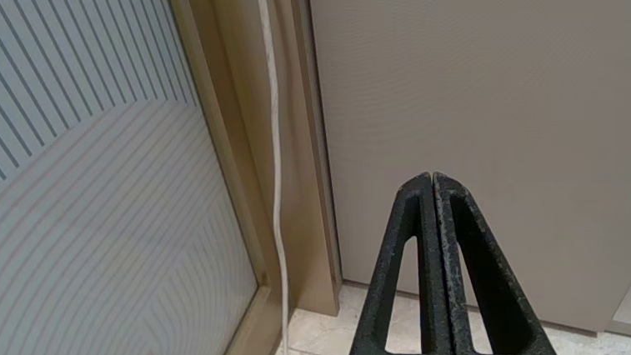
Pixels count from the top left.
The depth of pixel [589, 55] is 48.5 cm.
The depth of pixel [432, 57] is 54.4 cm.
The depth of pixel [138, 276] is 51.3 cm.
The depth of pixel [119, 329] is 50.1 cm.
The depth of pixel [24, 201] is 37.9 cm.
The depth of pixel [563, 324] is 78.1 cm.
